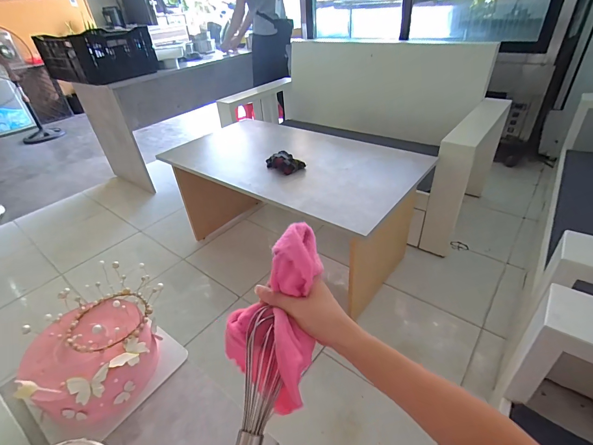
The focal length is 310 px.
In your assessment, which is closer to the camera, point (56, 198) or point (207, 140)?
point (207, 140)

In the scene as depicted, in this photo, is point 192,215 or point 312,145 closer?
point 312,145

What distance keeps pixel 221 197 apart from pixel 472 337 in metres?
1.236

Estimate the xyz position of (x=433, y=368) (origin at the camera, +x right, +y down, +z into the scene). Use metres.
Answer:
(0.490, 0.521, 1.117)

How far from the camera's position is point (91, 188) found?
82.74 inches

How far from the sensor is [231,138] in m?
1.456

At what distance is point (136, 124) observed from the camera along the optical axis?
6.252 feet

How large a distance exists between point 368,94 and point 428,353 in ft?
4.785

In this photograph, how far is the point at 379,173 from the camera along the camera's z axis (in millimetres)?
1066

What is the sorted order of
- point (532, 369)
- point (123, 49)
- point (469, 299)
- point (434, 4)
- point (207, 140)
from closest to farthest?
point (532, 369)
point (469, 299)
point (207, 140)
point (123, 49)
point (434, 4)

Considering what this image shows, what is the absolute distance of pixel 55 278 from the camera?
4.682 feet

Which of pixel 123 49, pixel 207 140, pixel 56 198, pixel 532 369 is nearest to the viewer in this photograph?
pixel 532 369

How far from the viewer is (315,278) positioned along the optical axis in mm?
347

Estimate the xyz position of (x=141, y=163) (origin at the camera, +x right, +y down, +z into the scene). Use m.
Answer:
(-0.944, -0.360, 1.897)

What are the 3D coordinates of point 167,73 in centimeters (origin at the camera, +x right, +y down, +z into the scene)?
(-80.0, -92.7, 194.2)

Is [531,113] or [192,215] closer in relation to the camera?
[192,215]

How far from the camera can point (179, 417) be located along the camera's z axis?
47.5cm

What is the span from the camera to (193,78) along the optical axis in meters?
2.088

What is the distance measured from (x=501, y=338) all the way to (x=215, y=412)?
1.010m

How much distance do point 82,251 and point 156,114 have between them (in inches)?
38.25

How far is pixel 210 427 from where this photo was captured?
1.494ft

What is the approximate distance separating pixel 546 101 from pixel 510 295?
1255mm

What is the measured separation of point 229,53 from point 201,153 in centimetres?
131.5
